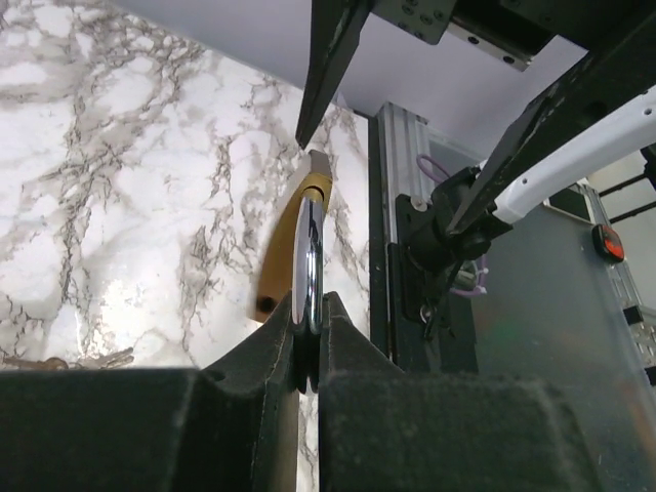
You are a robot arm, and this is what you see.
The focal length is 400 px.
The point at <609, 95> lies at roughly 5.6 in from the camera.
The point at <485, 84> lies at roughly 26.0 in from the camera.
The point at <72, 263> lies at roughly 14.0 in from the camera.
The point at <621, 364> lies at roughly 25.9 in from the camera.
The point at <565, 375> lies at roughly 22.8 in from the camera.
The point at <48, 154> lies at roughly 15.4 in from the camera.
